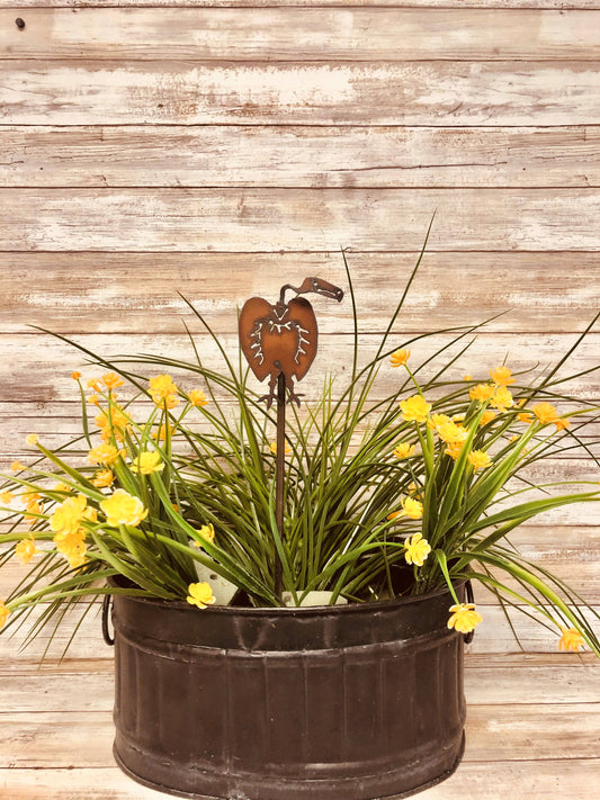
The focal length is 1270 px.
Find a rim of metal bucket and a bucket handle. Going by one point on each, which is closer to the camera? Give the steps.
Rim of metal bucket: pixel (304, 608), depth ≈ 111.5 cm
Bucket handle: pixel (469, 601), depth ≈ 128.2 cm
Compare the depths: 111.5 < 128.2
Answer: rim of metal bucket
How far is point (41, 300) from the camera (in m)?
1.538
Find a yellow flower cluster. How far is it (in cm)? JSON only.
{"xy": [72, 528], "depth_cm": 103.8}
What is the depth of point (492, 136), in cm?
153.2
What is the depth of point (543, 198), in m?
1.543
